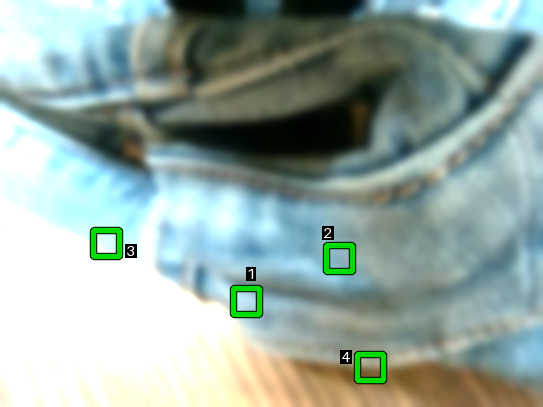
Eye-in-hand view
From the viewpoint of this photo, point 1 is 7.8 cm away.
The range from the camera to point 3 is 9.2 cm.
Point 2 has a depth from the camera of 6.6 cm.
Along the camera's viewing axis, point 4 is 8.0 cm out.
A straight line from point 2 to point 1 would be 2.4 cm long.
